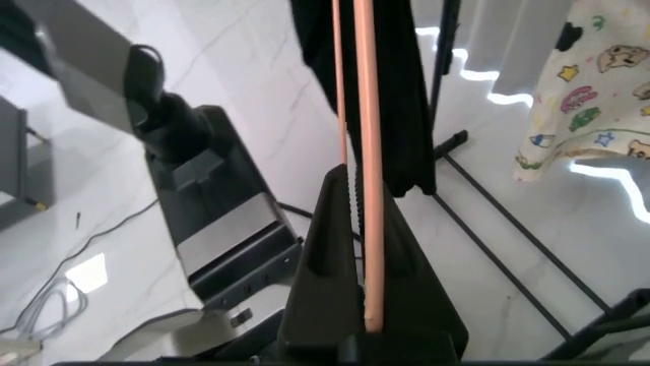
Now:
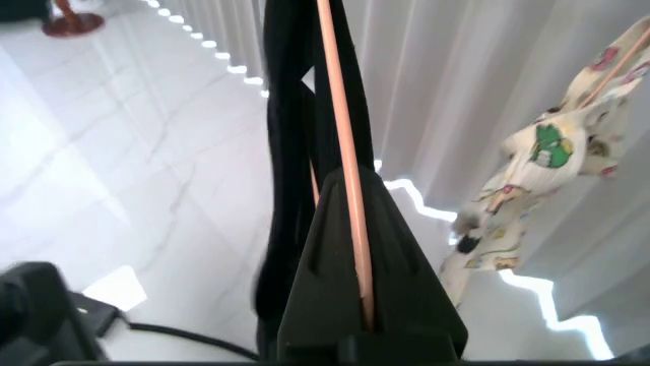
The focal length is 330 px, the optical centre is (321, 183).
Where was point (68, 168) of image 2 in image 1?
[206, 73]
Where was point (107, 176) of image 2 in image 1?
[236, 80]
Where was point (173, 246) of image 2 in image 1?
[292, 141]
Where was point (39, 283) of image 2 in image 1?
[214, 119]
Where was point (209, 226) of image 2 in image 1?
[323, 124]
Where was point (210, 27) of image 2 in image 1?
out of view
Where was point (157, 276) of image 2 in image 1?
[280, 164]
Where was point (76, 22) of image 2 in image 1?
out of view
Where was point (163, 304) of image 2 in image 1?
[285, 187]
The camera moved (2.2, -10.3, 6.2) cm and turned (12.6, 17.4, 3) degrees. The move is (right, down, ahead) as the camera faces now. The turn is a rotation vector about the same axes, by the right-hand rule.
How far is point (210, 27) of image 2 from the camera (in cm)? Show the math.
Match in image 1: out of view, so can't triangulate
Estimated depth ≈ 213.7 cm
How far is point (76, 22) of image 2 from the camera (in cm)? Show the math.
Match in image 1: out of view, so can't triangulate
Estimated depth ≈ 242.8 cm
